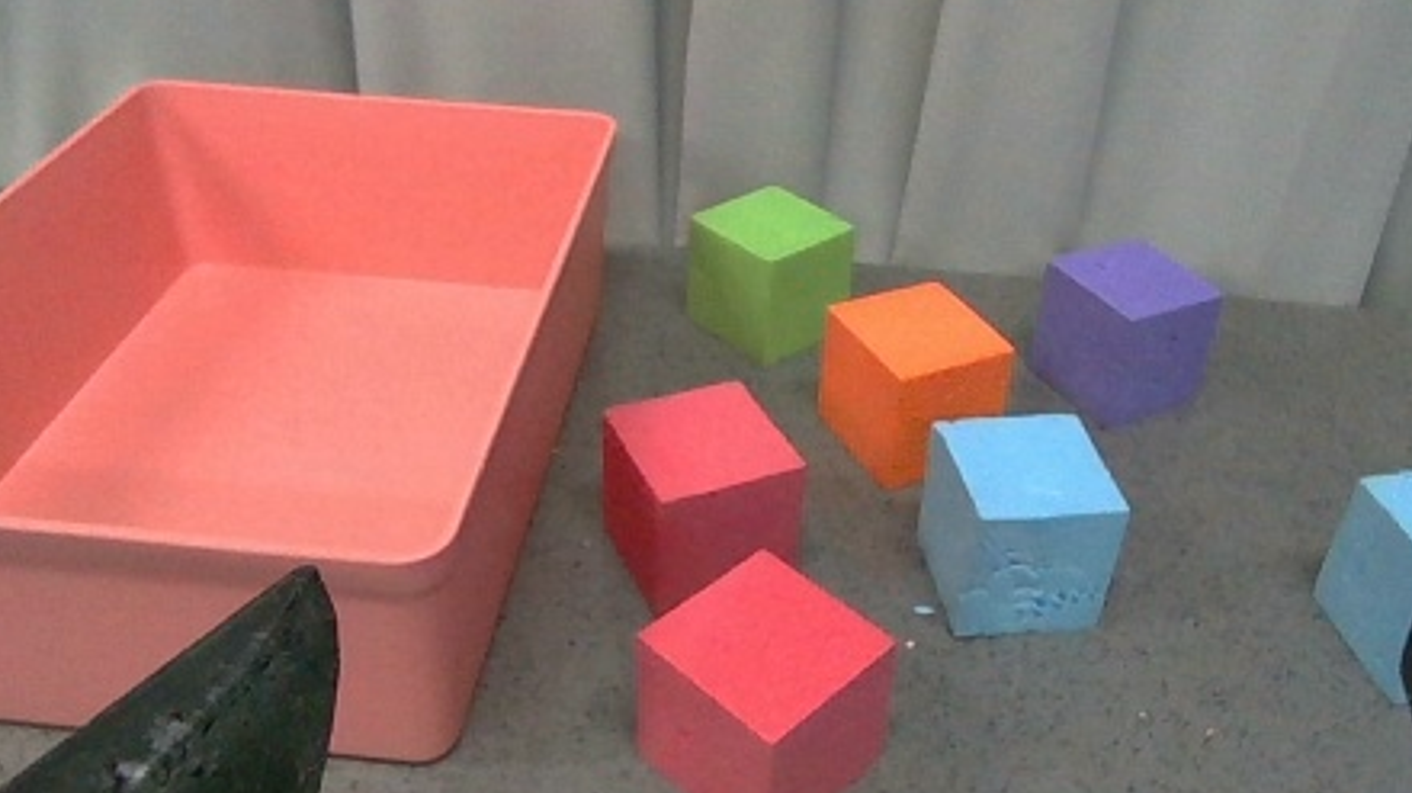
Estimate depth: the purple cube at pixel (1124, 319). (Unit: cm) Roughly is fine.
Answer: 58 cm or so.
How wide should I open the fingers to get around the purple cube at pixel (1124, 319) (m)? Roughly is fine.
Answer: Probably around 0.08 m.
